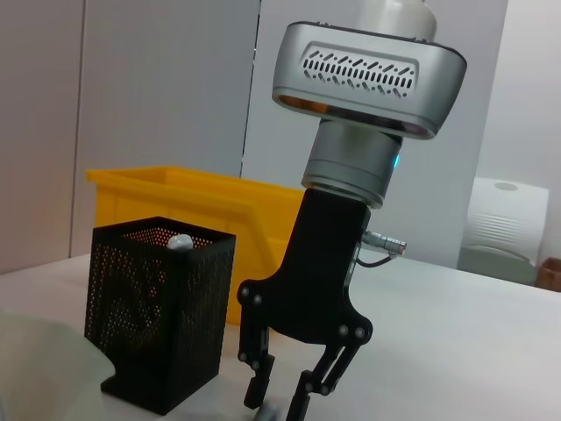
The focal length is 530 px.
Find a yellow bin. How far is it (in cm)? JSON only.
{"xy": [254, 210], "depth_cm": 46.6}
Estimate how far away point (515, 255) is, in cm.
269.1
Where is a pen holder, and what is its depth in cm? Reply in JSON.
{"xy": [159, 298], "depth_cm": 33.7}
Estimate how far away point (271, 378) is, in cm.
41.7
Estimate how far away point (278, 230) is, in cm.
60.2
